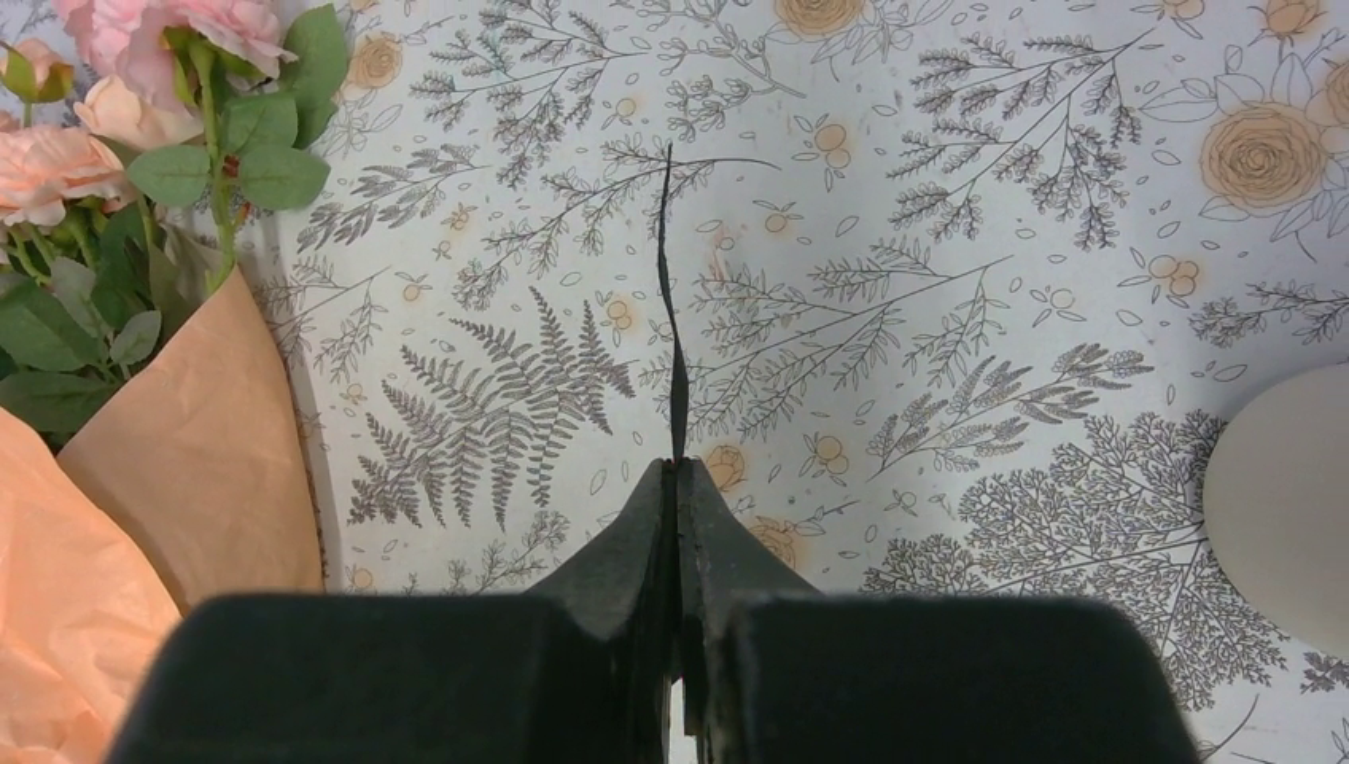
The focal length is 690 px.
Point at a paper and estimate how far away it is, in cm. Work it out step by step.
Location: (185, 460)
Edges: (147, 368), (320, 571)
Size in the image = sqrt((320 - 147)^2 + (571 - 368)^2) = 267 px
Physical size ≈ 11.2 cm
Distance from the camera = focal length * physical size / size in the image = 690 * 11.2 / 267 = 28.9 cm
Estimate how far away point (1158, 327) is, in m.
0.26
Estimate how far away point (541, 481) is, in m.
0.31
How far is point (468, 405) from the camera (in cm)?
32.0
